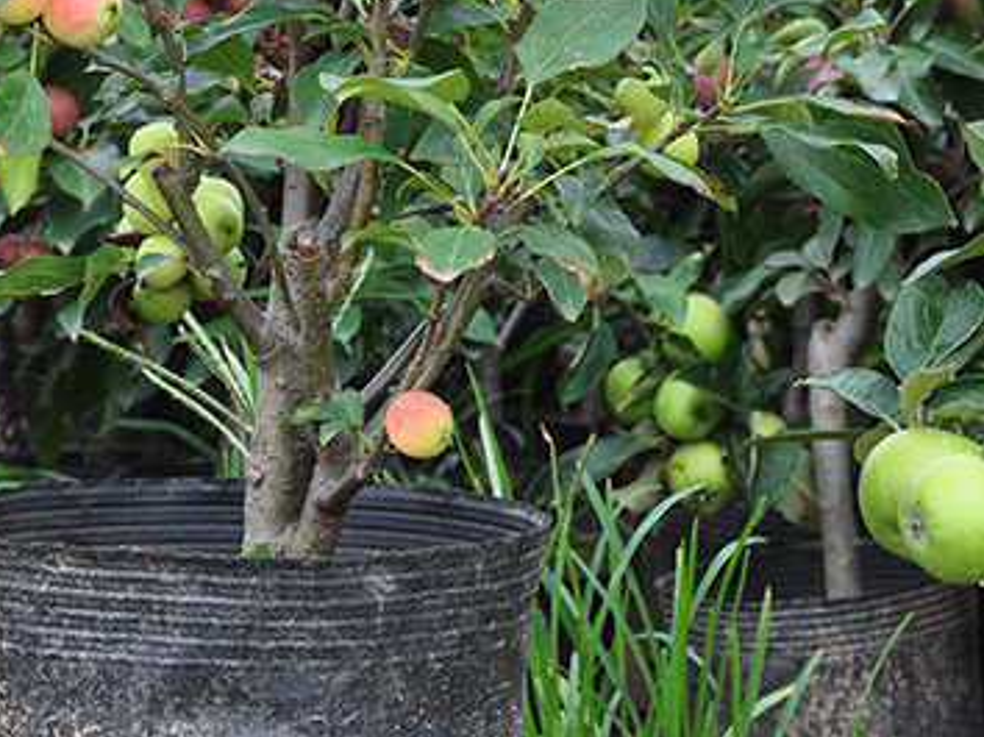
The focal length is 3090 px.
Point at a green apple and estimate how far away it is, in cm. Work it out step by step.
Position in the image: (899, 474)
Edge pixels: (865, 527), (938, 432)
Span in pixels = sqrt((938 - 865)^2 + (527 - 432)^2) = 120 px
Actual span: about 6.0 cm
Distance = focal length * actual span / span in pixels = 3090 * 6.0 / 120 = 154.5 cm
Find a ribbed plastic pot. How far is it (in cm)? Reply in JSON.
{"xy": [896, 699], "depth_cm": 187.5}
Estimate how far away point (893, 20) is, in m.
1.910
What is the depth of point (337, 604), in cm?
150.1
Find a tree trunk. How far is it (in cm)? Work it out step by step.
Position in the image: (835, 443)
Edge pixels: (835, 599), (860, 287)
Span in pixels = sqrt((860 - 835)^2 + (599 - 287)^2) = 313 px
Actual span: about 19.3 cm
Distance = focal length * actual span / span in pixels = 3090 * 19.3 / 313 = 190.5 cm
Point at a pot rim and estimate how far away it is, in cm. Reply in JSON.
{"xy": [465, 507], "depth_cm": 169.7}
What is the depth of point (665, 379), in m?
1.942
